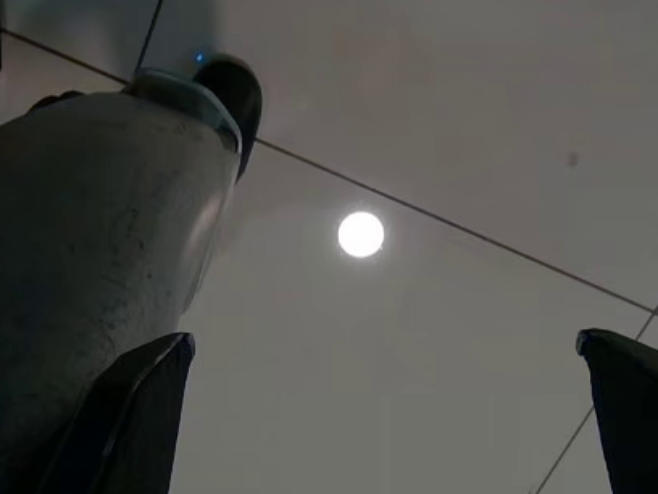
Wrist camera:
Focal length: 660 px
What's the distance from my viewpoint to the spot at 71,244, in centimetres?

Around 12.1 centimetres.

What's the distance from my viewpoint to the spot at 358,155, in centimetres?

Around 58.2 centimetres.

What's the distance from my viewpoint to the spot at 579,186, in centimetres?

Around 60.3 centimetres.

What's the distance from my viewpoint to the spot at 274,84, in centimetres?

Around 55.6 centimetres.

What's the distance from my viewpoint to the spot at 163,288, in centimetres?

Around 14.1 centimetres.

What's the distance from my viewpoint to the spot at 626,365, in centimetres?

Around 9.8 centimetres.

